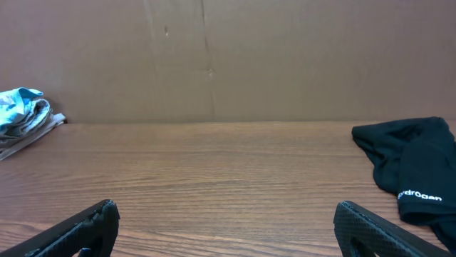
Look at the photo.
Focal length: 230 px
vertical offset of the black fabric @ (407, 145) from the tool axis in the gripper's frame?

125 mm down

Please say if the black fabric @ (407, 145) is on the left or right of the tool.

right

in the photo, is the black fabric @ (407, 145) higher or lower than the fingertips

higher

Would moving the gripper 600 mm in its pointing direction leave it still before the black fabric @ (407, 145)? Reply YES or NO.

NO

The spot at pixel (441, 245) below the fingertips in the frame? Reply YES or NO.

YES

